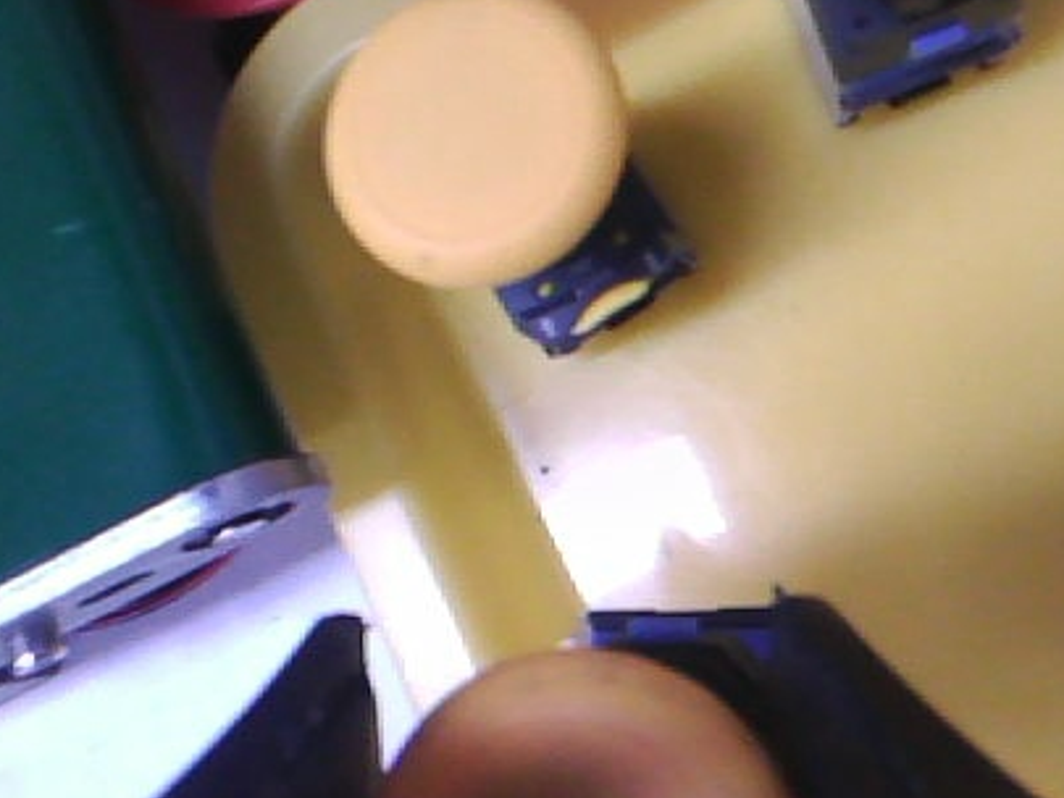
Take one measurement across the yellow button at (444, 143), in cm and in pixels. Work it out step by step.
Actual size ≈ 3.7 cm
Edge pixels: (330, 172), (620, 100)
Size in the image = √((620 − 330)² + (172 − 100)²) = 299 px
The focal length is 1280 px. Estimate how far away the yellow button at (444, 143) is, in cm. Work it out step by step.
Distance = focal length × actual size ÷ size in the image = 1280 × 3.7 ÷ 299 = 15.8 cm
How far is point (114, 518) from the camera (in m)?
0.169
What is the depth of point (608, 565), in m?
0.222
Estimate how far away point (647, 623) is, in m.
0.114
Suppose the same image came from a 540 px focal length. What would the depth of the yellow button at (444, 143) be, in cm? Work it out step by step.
Distance = focal length × actual size ÷ size in the image = 540 × 3.7 ÷ 299 = 6.7 cm
